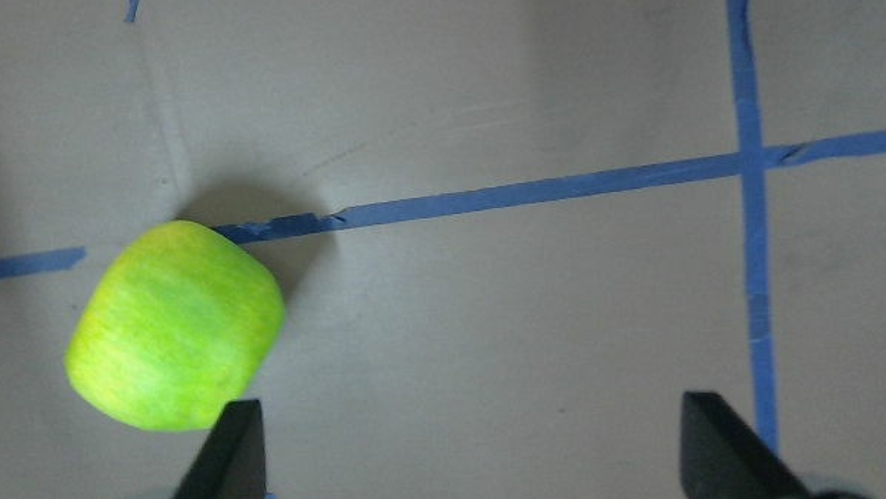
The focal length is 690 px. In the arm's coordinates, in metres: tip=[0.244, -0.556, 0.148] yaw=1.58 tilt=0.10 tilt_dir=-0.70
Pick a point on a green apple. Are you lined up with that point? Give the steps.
Green apple: at (180, 325)
Where the gripper would land: (465, 233)
Offset right in the picture: about -0.108 m
Offset up in the picture: about -0.019 m
Picture right, in the arm's axes = (cos(yaw), sin(yaw)) = (cos(1.58), sin(1.58)) = (-0.009, 1.000)
Picture up, in the arm's axes = (-sin(yaw), cos(yaw)) = (-1.000, -0.009)
Move = offset right * picture right + offset up * picture up = -0.108 * (-0.009, 1.000) + (-0.019) * (-1.000, -0.009) = (0.020, -0.108) m
Target = tip + move = (0.244, -0.556) + (0.020, -0.108) = (0.264, -0.664) m
Distance to move = sqrt(0.020^2 + (-0.108)^2) = 0.110 m
Lined up (within 0.02 m)? 0.110 >= 0.02, so no
